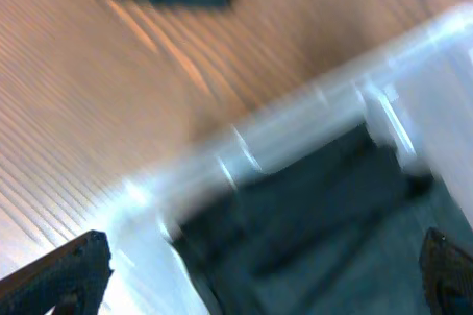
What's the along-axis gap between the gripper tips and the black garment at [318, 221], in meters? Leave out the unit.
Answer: 0.149
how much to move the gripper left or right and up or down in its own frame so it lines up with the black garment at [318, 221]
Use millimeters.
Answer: right 51; down 122
